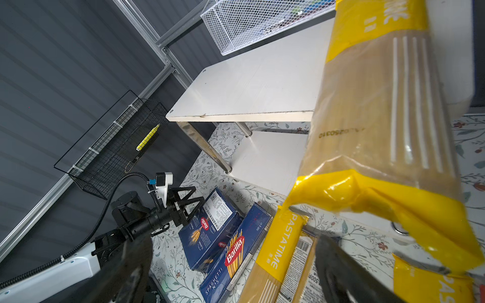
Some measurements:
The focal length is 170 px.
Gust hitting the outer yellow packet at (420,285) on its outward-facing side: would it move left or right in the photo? left
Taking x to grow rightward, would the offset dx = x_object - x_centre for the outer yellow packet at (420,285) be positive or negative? positive
